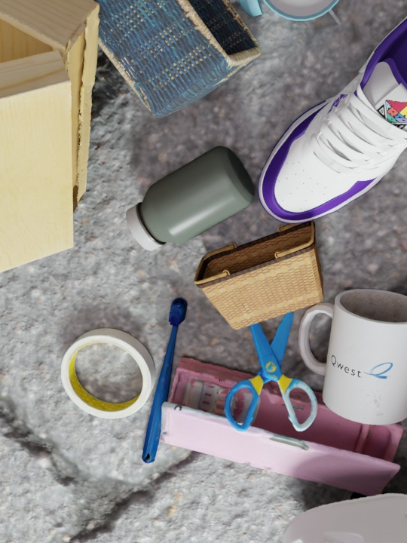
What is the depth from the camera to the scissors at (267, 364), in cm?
64.5
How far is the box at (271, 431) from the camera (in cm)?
67.3
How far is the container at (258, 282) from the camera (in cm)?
63.1
